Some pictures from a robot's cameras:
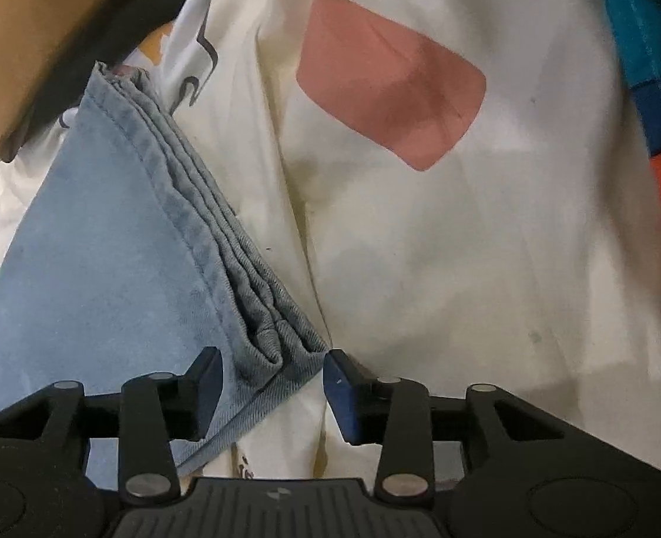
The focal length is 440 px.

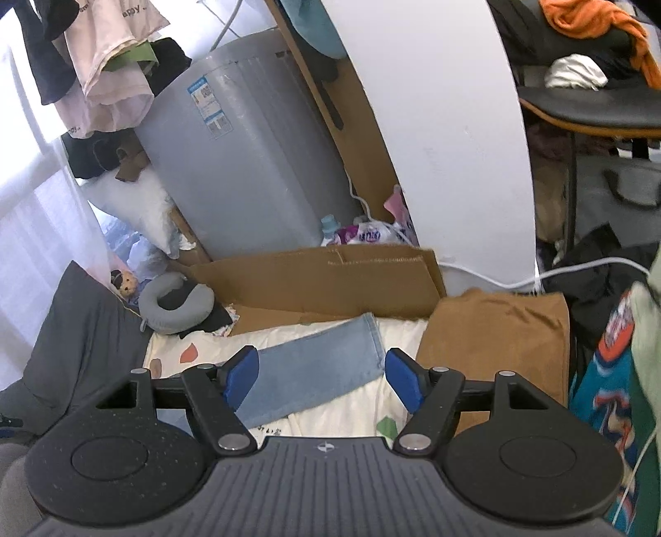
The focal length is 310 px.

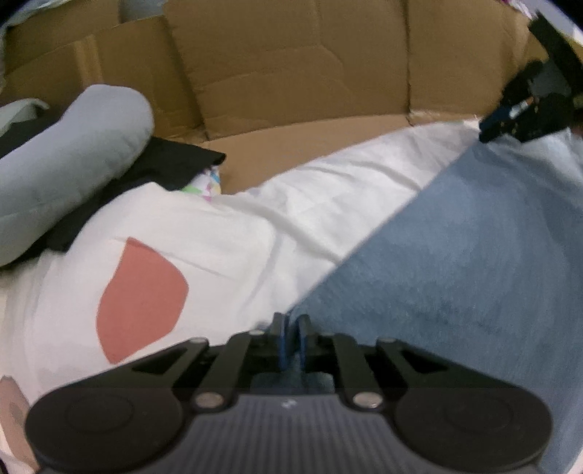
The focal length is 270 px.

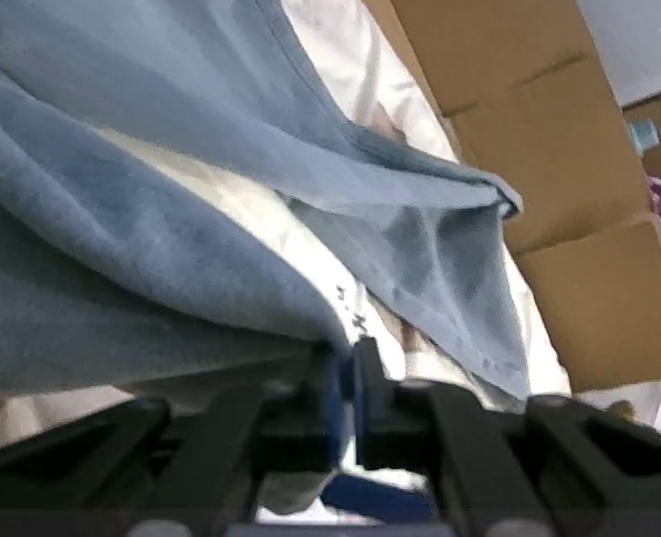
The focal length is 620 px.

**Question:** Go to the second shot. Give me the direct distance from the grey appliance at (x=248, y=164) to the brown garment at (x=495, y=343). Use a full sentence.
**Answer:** The brown garment at (x=495, y=343) lies at a distance from the grey appliance at (x=248, y=164) of about 67.1 cm.

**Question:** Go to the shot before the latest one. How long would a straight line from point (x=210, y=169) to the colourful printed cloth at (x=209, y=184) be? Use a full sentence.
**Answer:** Point (x=210, y=169) and the colourful printed cloth at (x=209, y=184) are 2.6 cm apart.

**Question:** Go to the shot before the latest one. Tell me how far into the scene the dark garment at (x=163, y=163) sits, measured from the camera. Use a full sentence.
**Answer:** The image puts the dark garment at (x=163, y=163) at a depth of 22.3 cm.

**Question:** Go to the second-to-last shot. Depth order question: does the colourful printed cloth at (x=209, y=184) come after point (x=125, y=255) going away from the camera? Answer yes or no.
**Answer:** Yes.

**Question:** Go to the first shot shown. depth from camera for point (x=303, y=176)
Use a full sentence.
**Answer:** From where the picture was taken, point (x=303, y=176) is about 17.4 cm away.

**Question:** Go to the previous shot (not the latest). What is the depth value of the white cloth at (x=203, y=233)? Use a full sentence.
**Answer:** The estimated depth of the white cloth at (x=203, y=233) from the camera is 17.2 cm.

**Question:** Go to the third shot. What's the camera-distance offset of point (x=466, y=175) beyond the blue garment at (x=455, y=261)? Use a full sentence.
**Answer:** The depth offset of point (x=466, y=175) relative to the blue garment at (x=455, y=261) is 4.8 cm.

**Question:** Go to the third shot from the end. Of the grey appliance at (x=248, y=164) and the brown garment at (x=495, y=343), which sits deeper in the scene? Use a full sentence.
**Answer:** Of the grey appliance at (x=248, y=164) and the brown garment at (x=495, y=343), the more remote from the camera is the grey appliance.

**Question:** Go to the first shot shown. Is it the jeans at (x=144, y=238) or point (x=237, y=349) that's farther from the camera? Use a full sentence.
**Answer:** Ranking the jeans at (x=144, y=238) and point (x=237, y=349) by depth, the farther comes out as the jeans at (x=144, y=238).

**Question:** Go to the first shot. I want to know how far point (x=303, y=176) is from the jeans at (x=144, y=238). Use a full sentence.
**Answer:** Between point (x=303, y=176) and the jeans at (x=144, y=238), the distance is 10.3 cm.

